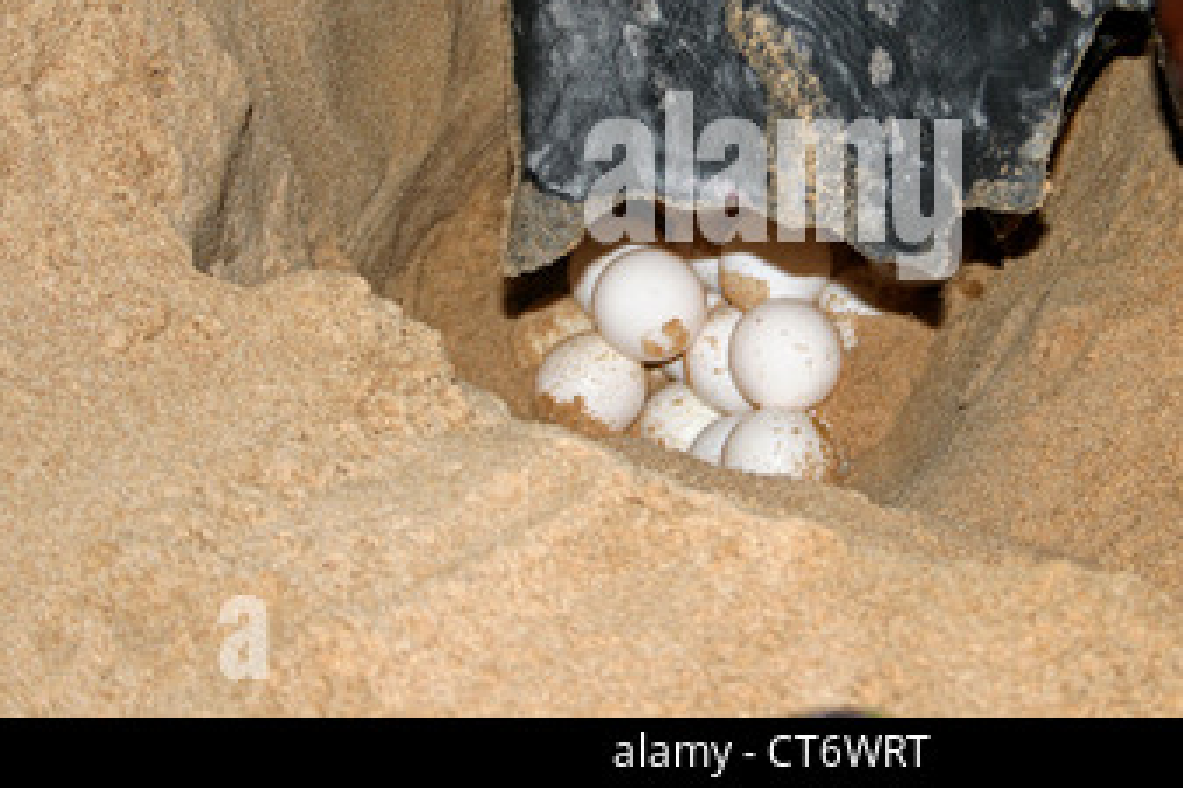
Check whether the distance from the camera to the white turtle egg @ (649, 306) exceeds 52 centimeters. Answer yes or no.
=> yes
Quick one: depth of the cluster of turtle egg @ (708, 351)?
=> Measured from the camera, the cluster of turtle egg @ (708, 351) is 98.8 centimeters away.
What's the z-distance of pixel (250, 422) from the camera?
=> The depth of pixel (250, 422) is 68.5 centimeters.
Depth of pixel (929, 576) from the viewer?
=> From the lens, pixel (929, 576) is about 65.0 centimeters away.
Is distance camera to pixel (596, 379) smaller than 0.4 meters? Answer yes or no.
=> no
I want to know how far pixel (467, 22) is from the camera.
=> From the lens, pixel (467, 22) is about 98.1 centimeters away.
